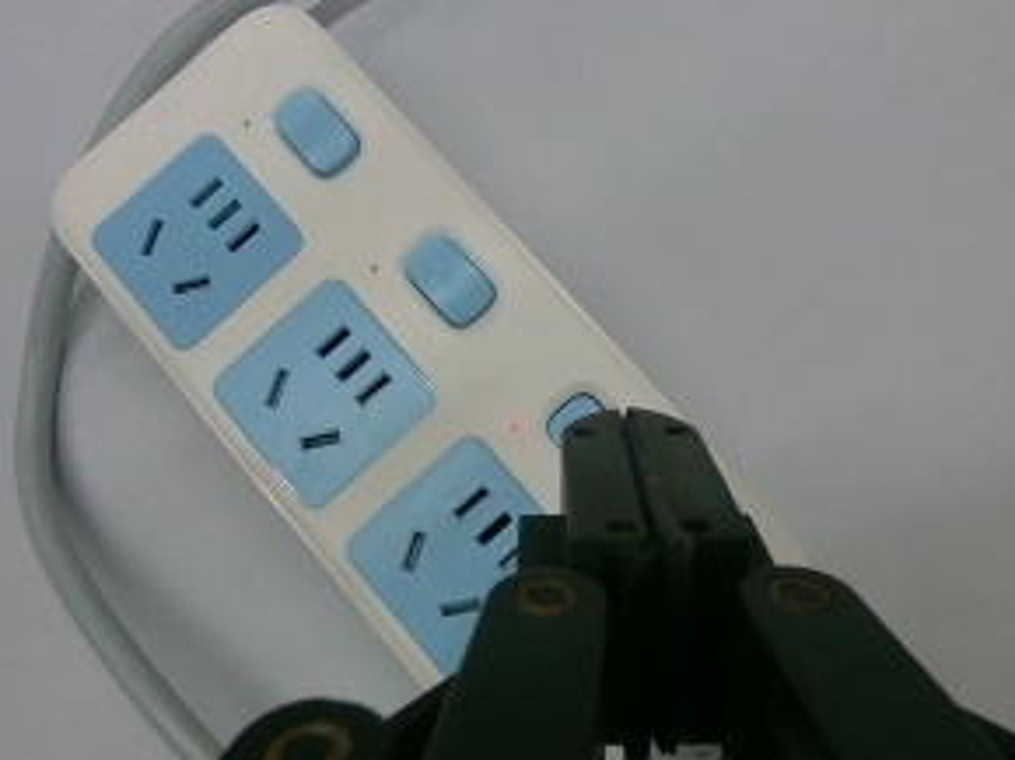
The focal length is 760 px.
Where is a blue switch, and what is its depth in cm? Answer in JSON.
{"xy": [313, 127], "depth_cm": 15.2}
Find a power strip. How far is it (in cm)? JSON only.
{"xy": [379, 351], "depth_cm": 14.7}
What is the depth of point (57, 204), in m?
0.16
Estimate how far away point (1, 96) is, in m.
0.19
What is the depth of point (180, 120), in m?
0.16
